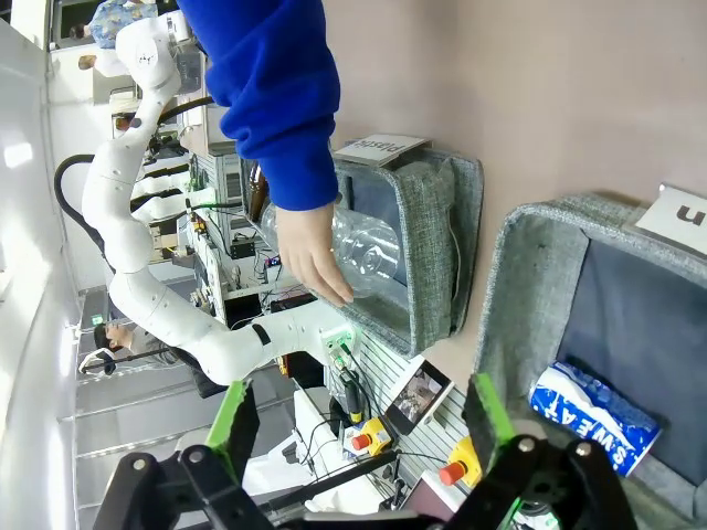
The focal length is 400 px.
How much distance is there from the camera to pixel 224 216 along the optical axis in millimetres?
2255

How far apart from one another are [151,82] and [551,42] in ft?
2.577

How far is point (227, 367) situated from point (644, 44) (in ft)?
3.105

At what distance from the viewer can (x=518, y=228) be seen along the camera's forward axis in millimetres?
291

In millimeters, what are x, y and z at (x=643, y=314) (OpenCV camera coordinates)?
(236, 34, 263)

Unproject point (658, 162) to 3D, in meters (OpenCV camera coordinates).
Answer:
(0.233, -0.084, 0.232)

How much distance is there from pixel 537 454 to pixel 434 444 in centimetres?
77.2

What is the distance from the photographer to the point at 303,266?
1.448ft

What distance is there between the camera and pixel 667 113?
213 millimetres

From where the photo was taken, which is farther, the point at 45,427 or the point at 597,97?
the point at 45,427

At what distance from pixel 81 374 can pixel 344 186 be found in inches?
175.94

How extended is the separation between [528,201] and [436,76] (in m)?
0.184

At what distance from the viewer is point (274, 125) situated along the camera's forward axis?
0.332 m

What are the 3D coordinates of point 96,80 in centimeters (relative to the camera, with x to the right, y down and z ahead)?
(-334.8, -250.9, 398.7)

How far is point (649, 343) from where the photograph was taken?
261 millimetres

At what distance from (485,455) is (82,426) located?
14.068 feet

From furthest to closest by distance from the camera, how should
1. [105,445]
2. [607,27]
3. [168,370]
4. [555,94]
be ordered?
1. [168,370]
2. [105,445]
3. [555,94]
4. [607,27]

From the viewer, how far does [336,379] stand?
109.3 centimetres

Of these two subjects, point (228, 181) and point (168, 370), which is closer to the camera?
point (228, 181)

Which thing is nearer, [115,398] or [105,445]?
[105,445]

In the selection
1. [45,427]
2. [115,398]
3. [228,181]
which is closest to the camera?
[228,181]

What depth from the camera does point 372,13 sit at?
0.481m

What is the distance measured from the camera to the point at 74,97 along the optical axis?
3.961 metres
